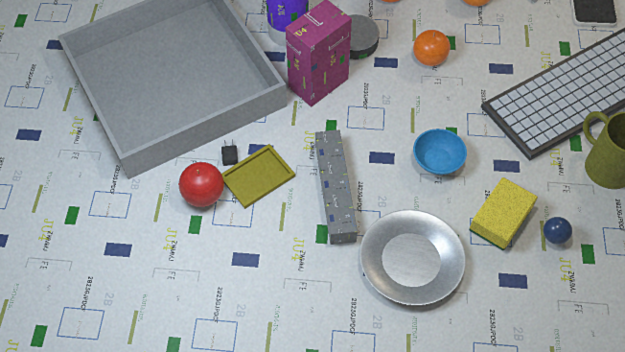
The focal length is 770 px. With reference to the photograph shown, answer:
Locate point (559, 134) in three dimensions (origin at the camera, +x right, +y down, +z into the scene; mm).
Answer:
(411, -69, 1300)

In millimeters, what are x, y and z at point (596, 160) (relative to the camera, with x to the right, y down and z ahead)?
(450, -24, 1238)

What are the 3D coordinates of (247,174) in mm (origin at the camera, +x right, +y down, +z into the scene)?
(-108, -3, 1279)

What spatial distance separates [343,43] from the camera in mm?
1282

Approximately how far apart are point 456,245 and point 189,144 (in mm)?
468

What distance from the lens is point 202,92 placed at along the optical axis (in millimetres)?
1366

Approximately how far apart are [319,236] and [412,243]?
0.146 m

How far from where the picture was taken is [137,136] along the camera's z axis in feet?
4.325

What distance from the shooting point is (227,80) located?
1380mm

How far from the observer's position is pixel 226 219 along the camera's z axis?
48.76 inches

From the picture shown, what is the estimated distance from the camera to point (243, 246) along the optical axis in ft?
3.983

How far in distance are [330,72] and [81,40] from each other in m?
0.463

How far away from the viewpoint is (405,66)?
4.582 ft

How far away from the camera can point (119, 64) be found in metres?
1.401

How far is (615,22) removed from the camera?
1.435 meters

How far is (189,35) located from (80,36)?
20.0cm
